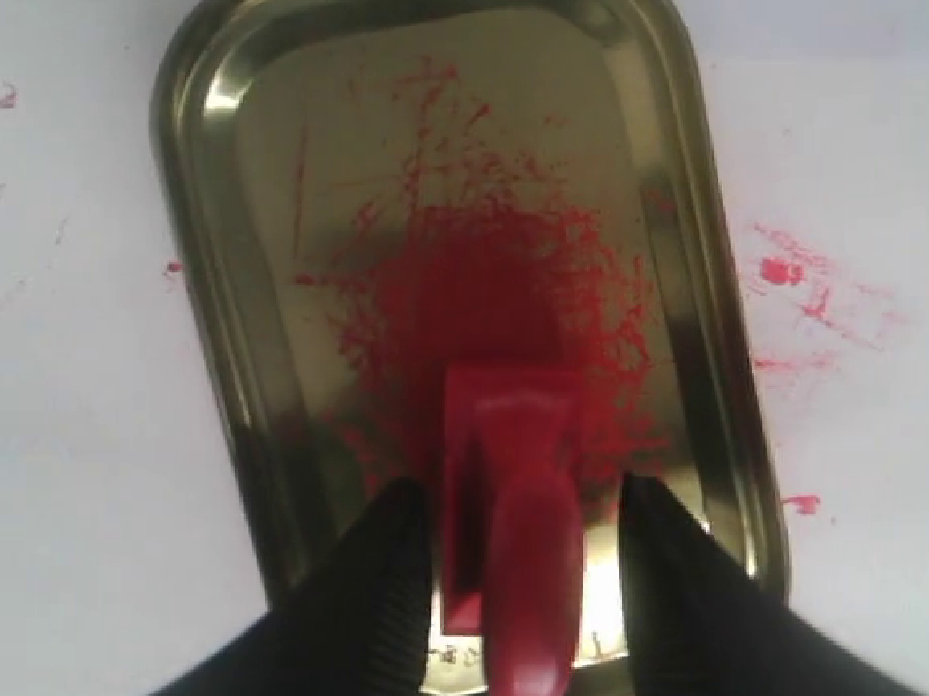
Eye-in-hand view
How far would my fingertips travel in a straight line to get to the gold lid at (346, 103)? Tell me briefly.
My estimate: 76 mm.
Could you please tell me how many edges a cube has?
Twelve edges
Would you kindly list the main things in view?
Tray-like metal piece, held object, two gripper fingers, smudges, pale surface
Estimate the distance from the fingertips to the point at (515, 537). Answer in a sentence.
The point at (515, 537) is 22 mm away.
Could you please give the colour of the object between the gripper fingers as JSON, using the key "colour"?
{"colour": "red"}
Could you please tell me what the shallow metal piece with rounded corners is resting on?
It is resting on a white surface.
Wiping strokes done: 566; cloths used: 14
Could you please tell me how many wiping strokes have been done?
566 wiping strokes have been done.
